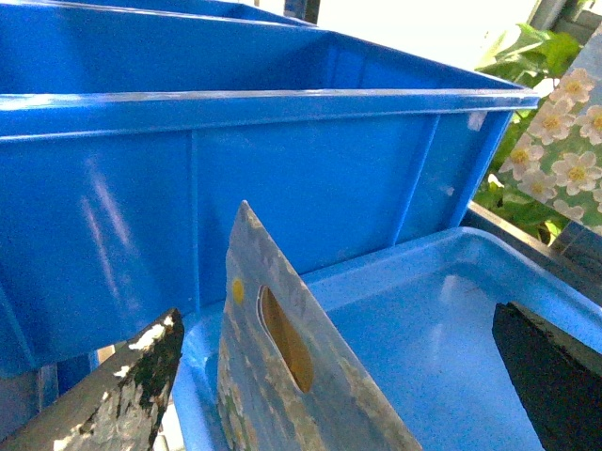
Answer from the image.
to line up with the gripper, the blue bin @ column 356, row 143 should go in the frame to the left.
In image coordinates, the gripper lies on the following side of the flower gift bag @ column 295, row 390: right.
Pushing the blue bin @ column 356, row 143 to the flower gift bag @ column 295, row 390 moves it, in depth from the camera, closer
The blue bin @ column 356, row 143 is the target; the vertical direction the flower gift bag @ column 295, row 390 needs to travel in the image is up.
